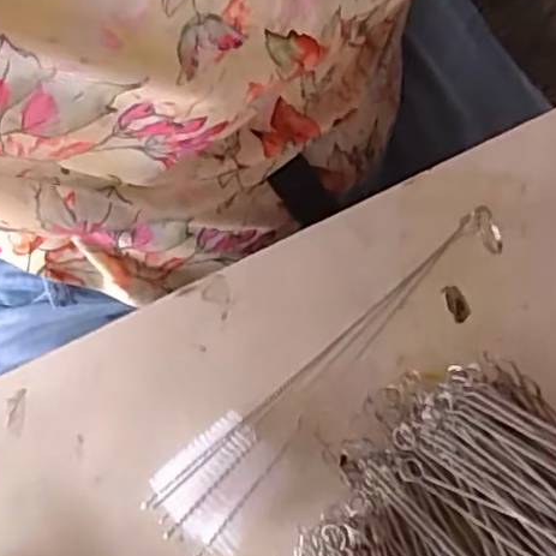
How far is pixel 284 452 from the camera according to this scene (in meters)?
0.339

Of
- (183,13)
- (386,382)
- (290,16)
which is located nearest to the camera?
(183,13)

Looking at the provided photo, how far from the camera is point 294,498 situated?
1.096ft

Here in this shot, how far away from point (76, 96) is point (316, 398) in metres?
0.185

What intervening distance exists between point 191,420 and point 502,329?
0.510 feet

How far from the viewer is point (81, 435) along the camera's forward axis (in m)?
0.338

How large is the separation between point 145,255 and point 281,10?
173mm

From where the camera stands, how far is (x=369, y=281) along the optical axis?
36.3 cm

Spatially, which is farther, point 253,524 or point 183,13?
point 253,524

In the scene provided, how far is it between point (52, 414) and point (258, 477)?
10.0cm

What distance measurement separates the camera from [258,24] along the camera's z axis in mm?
247

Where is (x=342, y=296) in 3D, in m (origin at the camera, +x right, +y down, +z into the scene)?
(0.032, 0.009, 0.360)

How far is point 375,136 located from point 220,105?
0.177 m

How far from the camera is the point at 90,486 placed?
0.332 meters

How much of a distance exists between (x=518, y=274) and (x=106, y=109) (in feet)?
0.730

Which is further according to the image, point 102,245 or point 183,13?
point 102,245

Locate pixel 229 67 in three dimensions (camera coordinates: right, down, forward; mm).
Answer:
(-17, -73, 248)

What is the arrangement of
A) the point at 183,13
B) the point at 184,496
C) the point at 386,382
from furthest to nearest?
the point at 386,382 > the point at 184,496 > the point at 183,13

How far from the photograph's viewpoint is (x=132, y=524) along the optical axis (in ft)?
1.077

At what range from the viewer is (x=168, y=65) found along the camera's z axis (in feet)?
0.756

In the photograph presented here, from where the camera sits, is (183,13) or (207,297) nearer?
(183,13)

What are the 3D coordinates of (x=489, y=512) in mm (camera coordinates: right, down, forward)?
(87, 96, 312)

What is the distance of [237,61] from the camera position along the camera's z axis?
249 millimetres
